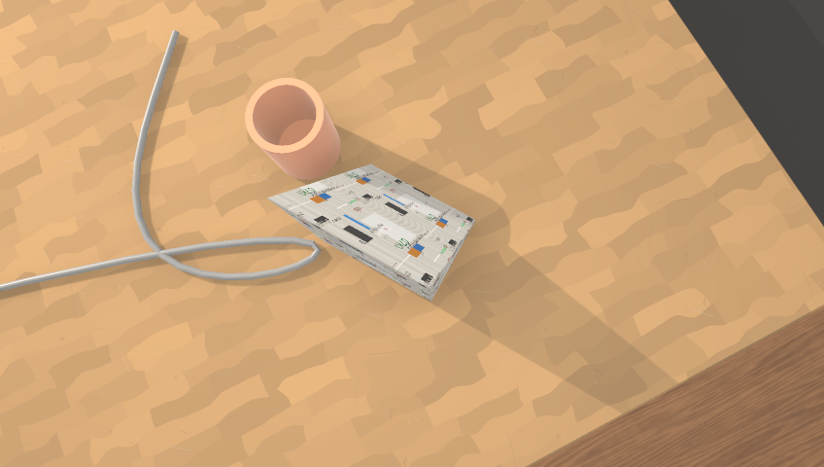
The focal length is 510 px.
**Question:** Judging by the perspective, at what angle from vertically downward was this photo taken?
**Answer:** about 10°

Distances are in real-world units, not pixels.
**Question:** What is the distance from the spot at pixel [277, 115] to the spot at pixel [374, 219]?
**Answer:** about 14 cm

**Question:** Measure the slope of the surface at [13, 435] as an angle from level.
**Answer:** about 0°

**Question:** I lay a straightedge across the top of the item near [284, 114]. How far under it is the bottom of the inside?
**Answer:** about 6 cm

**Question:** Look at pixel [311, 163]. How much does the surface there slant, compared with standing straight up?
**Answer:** about 0°

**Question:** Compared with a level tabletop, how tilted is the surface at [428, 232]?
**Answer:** about 63°

